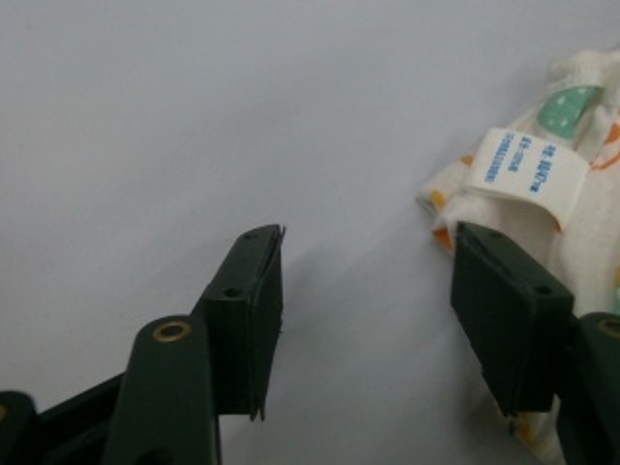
estimated depth of the white care label at pixel (527, 169):
0.106m.
deeper of the spot at pixel (254, 310) and the spot at pixel (165, 183):
The spot at pixel (165, 183).
sensor-to-spot at pixel (589, 353) distance:
0.060m.
the spot at pixel (86, 419) depth:
0.065m.
the spot at pixel (514, 39) distance from viewpoint:
0.144m.
the spot at pixel (309, 121) observed depth:
0.137m.
the spot at pixel (248, 124) range from camera:
0.139m.
